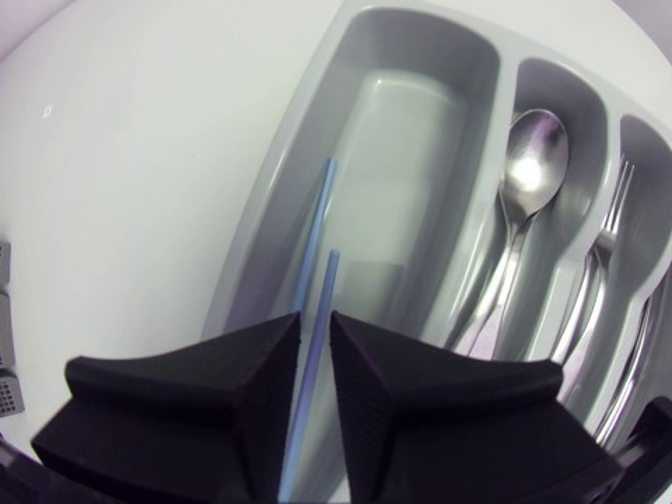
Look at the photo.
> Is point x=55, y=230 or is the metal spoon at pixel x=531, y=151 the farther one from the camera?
point x=55, y=230
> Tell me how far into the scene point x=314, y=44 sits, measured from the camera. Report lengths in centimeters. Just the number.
18.9
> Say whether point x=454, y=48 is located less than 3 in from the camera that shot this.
nope
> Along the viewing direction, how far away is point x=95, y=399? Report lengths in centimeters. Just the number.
3.7
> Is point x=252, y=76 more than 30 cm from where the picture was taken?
nope
